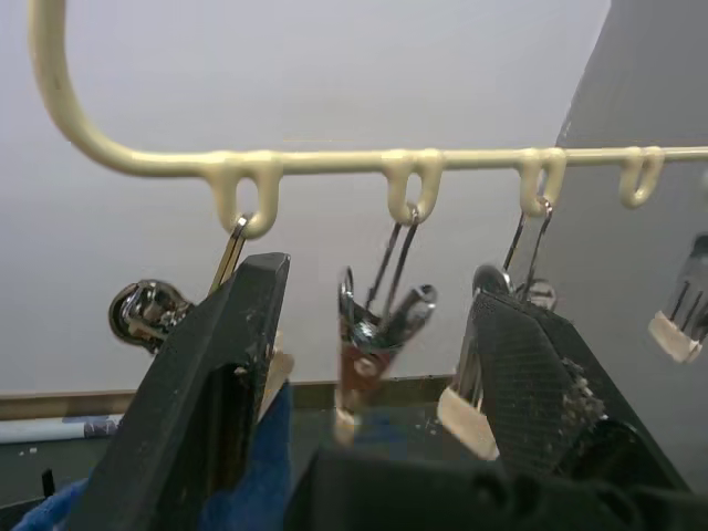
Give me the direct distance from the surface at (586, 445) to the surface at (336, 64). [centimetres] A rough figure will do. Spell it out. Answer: seventy-two centimetres
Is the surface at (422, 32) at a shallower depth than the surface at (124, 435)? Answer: no
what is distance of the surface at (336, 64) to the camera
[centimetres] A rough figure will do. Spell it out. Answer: seventy centimetres
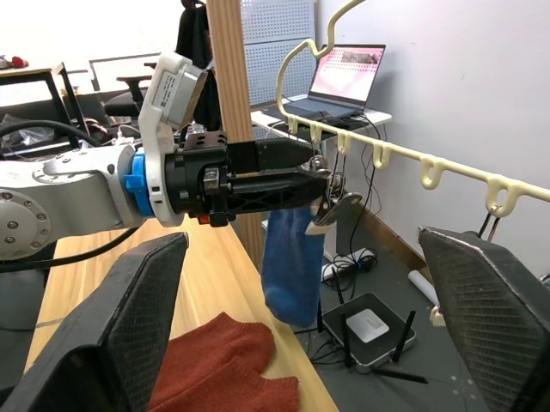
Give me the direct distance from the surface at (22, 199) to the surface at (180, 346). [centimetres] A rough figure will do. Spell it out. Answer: twenty-four centimetres
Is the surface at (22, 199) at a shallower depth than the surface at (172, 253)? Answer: no
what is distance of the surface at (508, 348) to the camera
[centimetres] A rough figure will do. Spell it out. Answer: seven centimetres
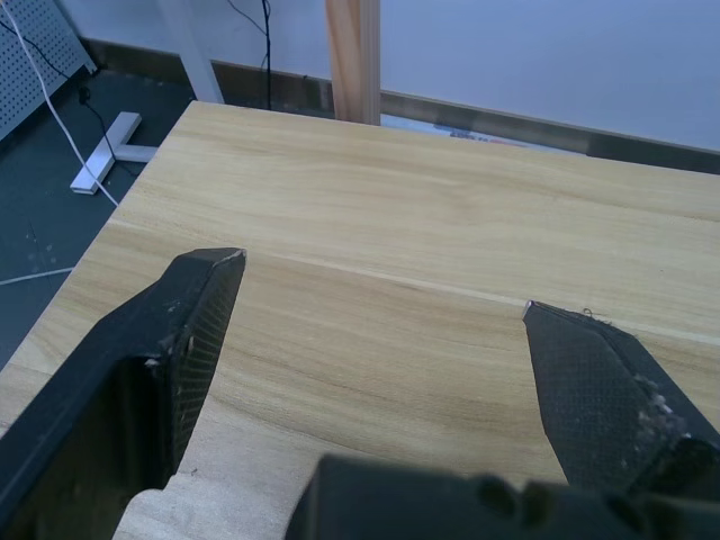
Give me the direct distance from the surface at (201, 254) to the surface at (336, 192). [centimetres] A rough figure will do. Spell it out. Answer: sixteen centimetres
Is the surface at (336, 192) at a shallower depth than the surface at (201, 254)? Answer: no
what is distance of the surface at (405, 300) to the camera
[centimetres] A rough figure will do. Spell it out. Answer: twenty centimetres
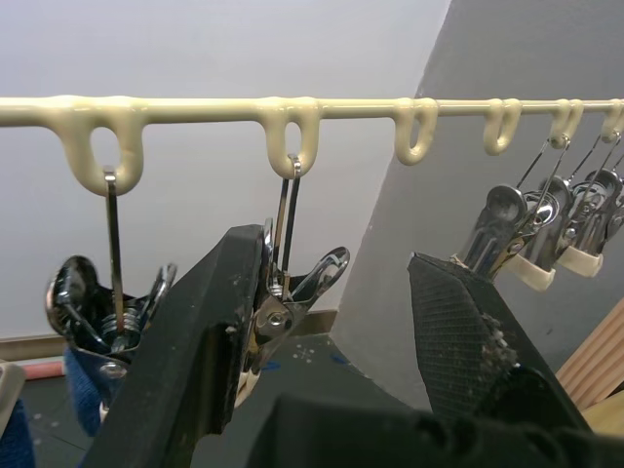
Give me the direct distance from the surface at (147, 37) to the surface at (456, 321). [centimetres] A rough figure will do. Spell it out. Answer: seventy-one centimetres
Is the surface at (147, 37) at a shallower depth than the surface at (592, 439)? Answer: no
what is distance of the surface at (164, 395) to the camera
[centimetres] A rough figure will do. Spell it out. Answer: six centimetres
